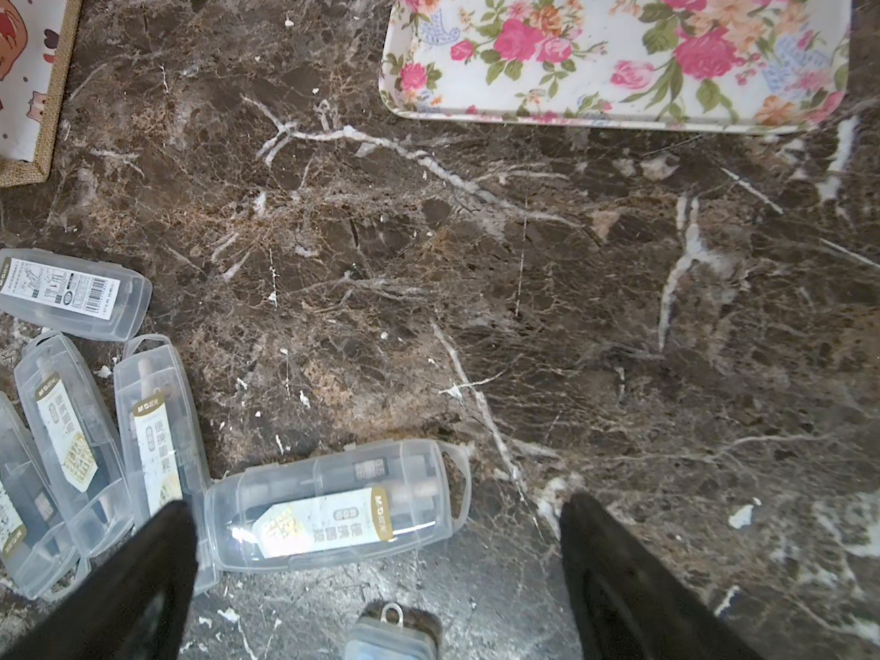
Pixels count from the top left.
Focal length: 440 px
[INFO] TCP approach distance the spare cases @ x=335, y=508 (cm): 8.2
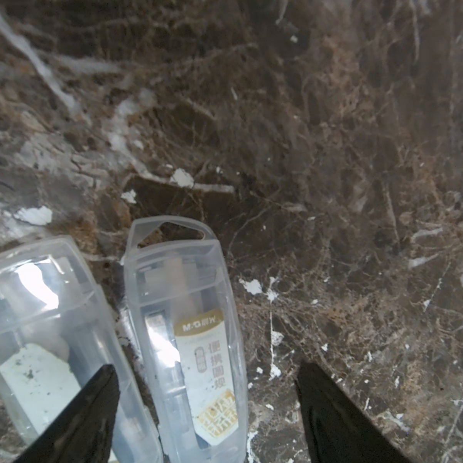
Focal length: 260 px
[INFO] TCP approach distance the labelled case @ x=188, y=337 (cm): 1.8
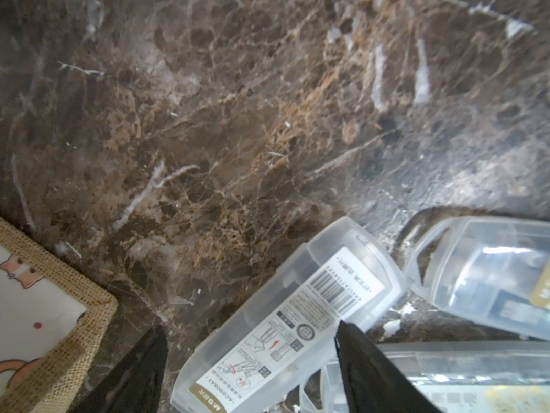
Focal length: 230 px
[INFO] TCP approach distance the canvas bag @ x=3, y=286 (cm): 3.2
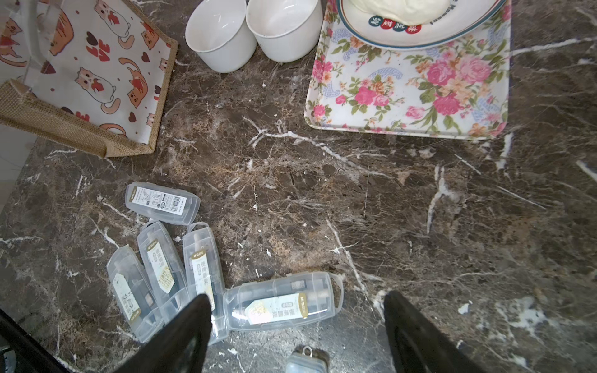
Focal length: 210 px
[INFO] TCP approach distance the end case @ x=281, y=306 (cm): 8.6
